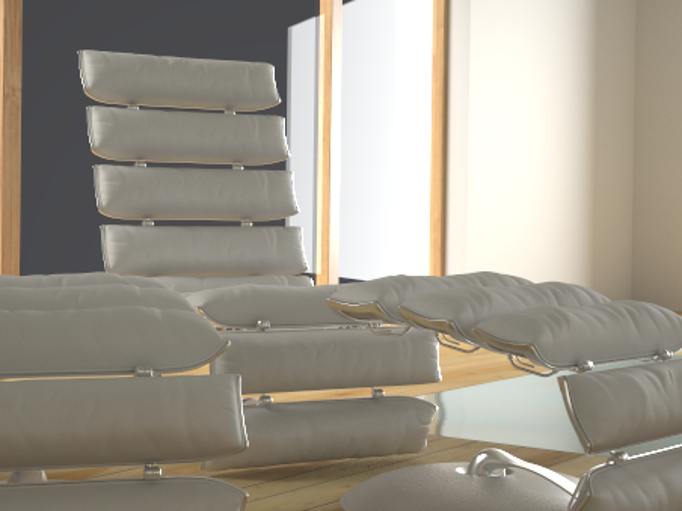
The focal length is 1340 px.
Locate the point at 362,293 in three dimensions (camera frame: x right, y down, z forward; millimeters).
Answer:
(39, 68, 2409)

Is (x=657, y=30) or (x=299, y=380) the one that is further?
(x=657, y=30)

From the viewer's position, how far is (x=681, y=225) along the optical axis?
8213 mm

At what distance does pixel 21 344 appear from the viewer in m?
2.01

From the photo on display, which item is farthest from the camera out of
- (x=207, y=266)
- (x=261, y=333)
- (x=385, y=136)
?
(x=385, y=136)

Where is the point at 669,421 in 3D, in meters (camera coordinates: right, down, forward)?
(0.55, 0.28, 2.27)

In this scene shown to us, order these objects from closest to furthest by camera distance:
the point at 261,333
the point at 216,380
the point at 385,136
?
the point at 216,380
the point at 261,333
the point at 385,136

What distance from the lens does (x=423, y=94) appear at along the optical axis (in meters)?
6.55

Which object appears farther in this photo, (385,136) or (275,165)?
(385,136)

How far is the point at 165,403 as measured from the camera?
197cm

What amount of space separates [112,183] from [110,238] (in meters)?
0.14

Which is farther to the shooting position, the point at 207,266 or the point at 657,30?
the point at 657,30

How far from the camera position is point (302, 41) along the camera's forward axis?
5709mm

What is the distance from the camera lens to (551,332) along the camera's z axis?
2218mm

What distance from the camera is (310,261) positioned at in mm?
5799

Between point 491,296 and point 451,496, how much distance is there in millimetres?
366

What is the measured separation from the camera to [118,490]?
198cm

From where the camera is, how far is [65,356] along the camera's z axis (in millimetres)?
2037

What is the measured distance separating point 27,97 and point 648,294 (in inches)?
195

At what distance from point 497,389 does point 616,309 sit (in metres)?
1.90

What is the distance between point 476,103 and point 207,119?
11.1 feet

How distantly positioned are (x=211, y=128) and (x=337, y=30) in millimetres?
2523

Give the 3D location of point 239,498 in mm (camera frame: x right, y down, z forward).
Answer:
(-155, 367, 2025)
